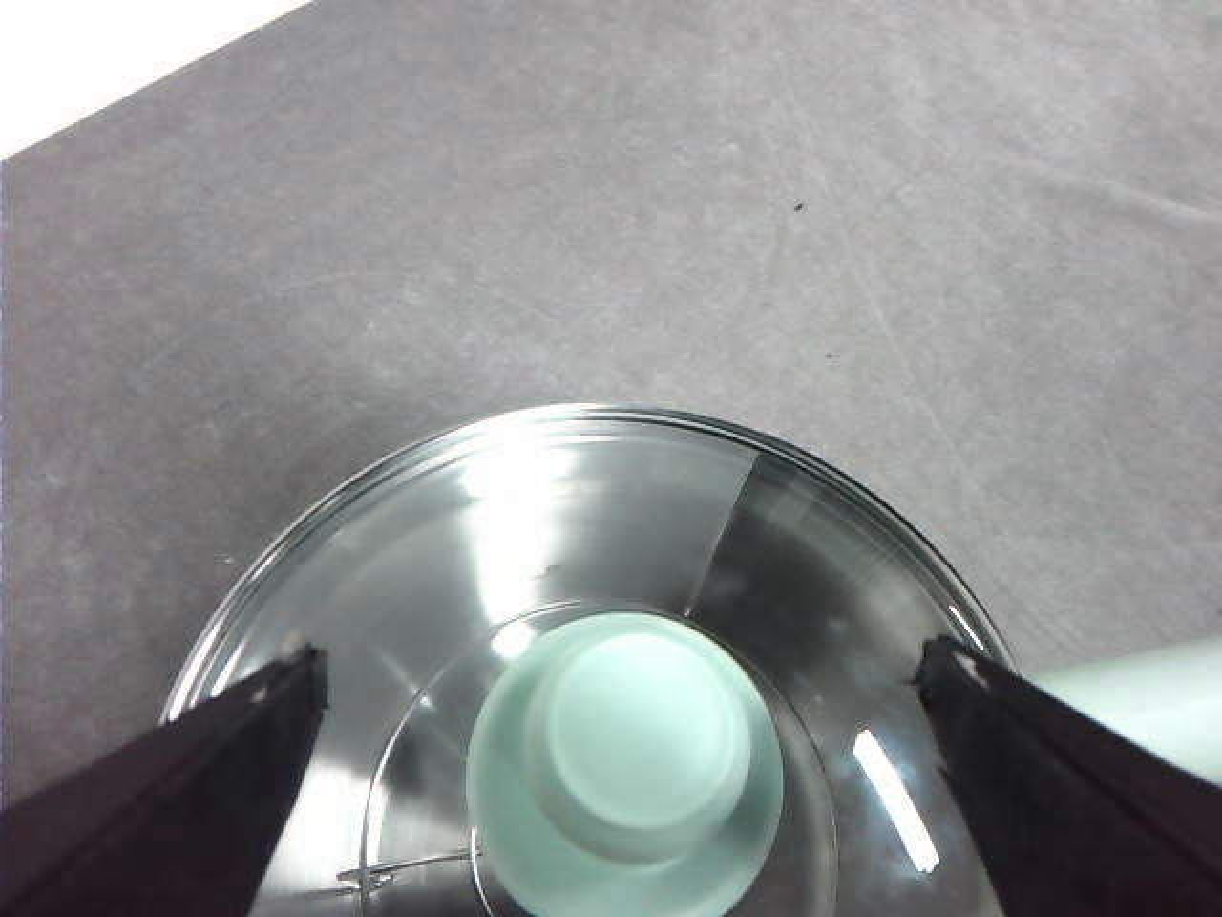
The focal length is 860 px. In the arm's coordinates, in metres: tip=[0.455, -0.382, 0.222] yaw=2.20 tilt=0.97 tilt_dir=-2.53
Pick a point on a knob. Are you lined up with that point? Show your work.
Knob: pixel (629, 734)
Spot straight below the gripper: (632, 667)
Offset right in the picture ≈ 0.000 m
Offset up in the picture ≈ -0.010 m
Picture right, in the arm's axes = (cos(yaw), sin(yaw)) = (cos(2.20), sin(2.20)) = (-0.589, 0.808)
Picture up, in the arm's axes = (-sin(yaw), cos(yaw)) = (-0.808, -0.589)
Move = offset right · picture right + offset up · picture up = 0.000 · (-0.589, 0.808) + (-0.010) · (-0.808, -0.589) = (0.008, 0.006) m
New position = tip + move = (0.455, -0.382) + (0.008, 0.006) = (0.463, -0.376) m
Distance to move = √(0.008² + 0.006²) = 0.010 m
Lined up (within 0.02 m)? 0.010 < 0.02, so yes
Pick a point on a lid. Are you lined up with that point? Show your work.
Lid: pixel (575, 575)
Spot straight below the gripper: (632, 667)
Offset right in the picture ≈ -0.012 m
Offset up in the picture ≈ 0.052 m
Picture right, in the arm's axes = (cos(yaw), sin(yaw)) = (cos(2.20), sin(2.20)) = (-0.589, 0.808)
Picture up, in the arm's axes = (-sin(yaw), cos(yaw)) = (-0.808, -0.589)
Move = offset right · picture right + offset up · picture up = -0.012 · (-0.589, 0.808) + 0.052 · (-0.808, -0.589) = (-0.035, -0.040) m
New position = tip + move = (0.455, -0.382) + (-0.035, -0.040) = (0.420, -0.422) m
Distance to move = √((-0.035)² + (-0.040)²) = 0.053 m
Lined up (within 0.02 m)? 0.053 ≥ 0.02, so no
